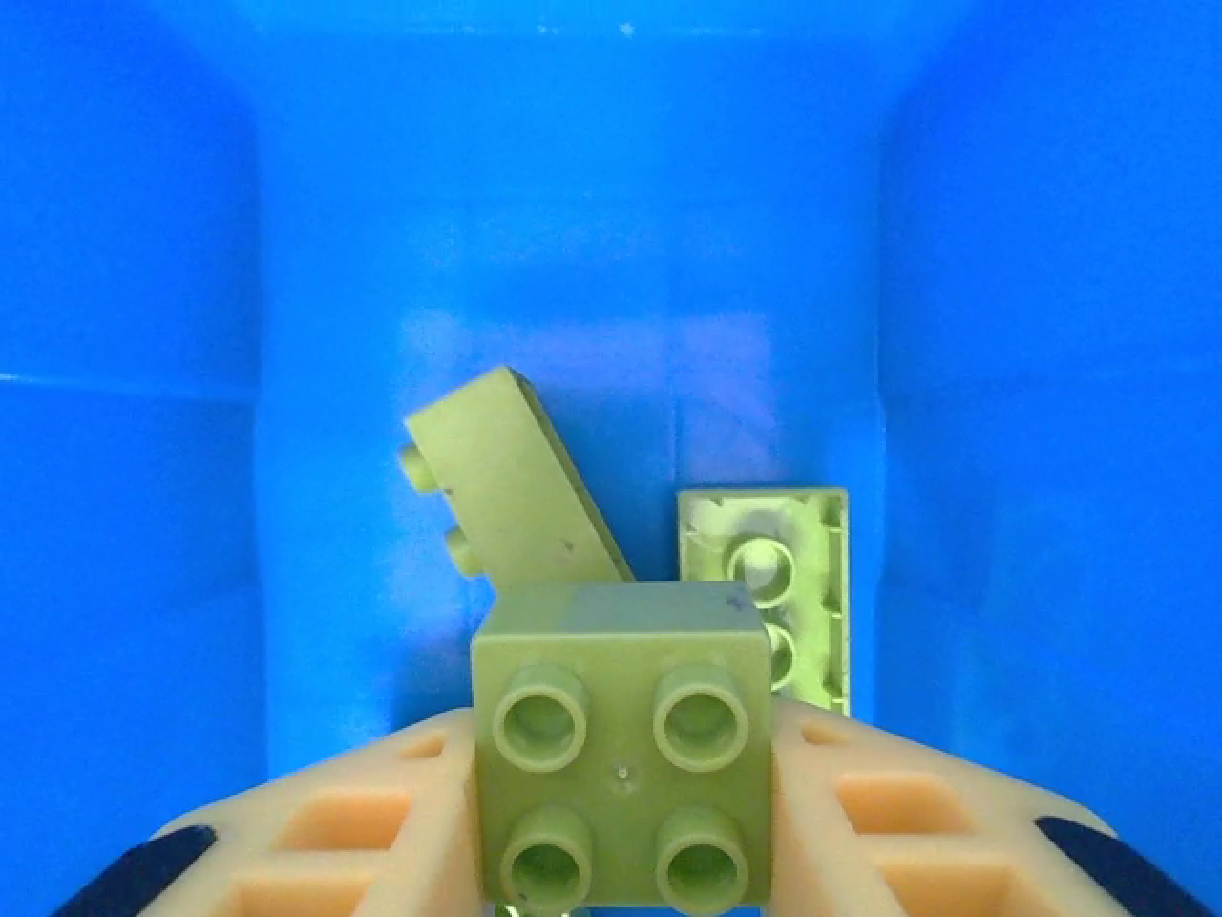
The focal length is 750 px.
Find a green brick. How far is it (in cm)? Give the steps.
Pixel: (587, 669)
Edges: (479, 749), (771, 746)
Size in the image = sqrt((771 - 479)**2 + (749 - 746)**2) = 292 px
True size ~ 3.1 cm
Distance from the camera = focal length * true size / size in the image = 750 * 3.1 / 292 = 8.0 cm
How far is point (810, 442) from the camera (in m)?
0.150
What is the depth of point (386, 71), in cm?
14.4
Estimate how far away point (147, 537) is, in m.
0.113
